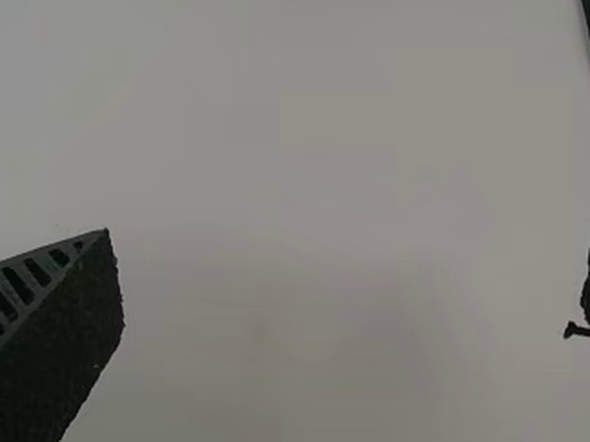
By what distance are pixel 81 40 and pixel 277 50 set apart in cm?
12.0

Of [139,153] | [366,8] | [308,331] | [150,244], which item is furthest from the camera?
[366,8]

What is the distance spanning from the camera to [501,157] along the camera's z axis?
359 millimetres

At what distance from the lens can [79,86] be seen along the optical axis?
0.43 metres

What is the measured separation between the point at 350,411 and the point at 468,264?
0.09m

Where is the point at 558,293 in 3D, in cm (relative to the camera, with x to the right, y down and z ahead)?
(11.7, 3.2, 30.5)

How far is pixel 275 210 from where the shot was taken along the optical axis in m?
0.35

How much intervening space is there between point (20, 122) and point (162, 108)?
0.250 ft

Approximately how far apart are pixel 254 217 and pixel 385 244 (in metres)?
0.07

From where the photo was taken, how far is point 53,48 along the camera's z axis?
17.86 inches

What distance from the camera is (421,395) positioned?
0.28m

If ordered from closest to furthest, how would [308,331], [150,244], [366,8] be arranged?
[308,331]
[150,244]
[366,8]

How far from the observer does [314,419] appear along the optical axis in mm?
282

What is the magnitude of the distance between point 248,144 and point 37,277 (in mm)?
277

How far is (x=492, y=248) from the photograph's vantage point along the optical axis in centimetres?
32.4

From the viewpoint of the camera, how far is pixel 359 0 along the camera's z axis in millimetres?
456

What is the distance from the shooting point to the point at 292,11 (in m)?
0.46

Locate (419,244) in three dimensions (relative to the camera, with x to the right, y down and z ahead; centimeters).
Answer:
(5.9, 1.1, 33.1)

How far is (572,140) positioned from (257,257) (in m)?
0.17

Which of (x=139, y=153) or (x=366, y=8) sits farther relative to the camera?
(x=366, y=8)

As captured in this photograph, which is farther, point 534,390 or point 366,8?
point 366,8

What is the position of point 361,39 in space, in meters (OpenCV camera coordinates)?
(0.041, -0.109, 0.432)

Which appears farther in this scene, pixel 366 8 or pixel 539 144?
pixel 366 8
